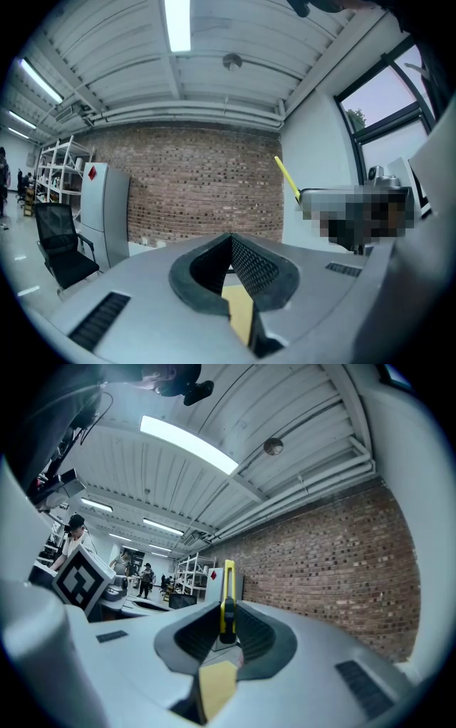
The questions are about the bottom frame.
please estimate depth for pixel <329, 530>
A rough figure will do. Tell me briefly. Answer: 1.1 m, roughly.
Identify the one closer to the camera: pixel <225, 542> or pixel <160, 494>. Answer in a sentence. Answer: Pixel <160, 494> is closest.
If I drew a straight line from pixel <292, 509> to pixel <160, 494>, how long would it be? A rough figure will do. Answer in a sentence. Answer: I get 2.6 m.
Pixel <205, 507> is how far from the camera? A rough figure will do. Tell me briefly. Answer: About 2.3 m.
